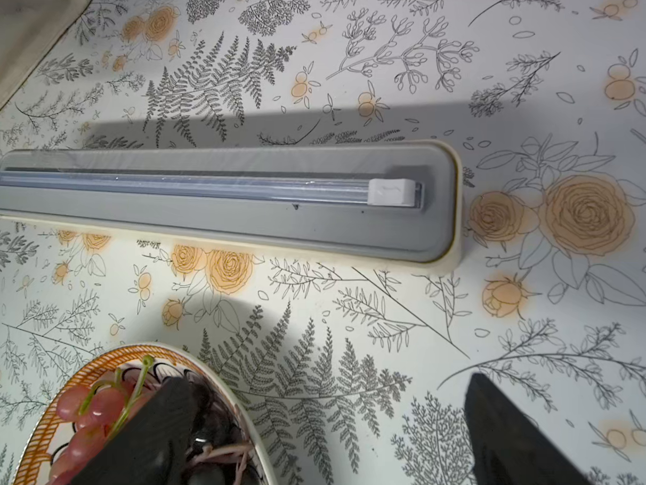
How far are the pincers' tips from the plate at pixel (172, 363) in mm? 157
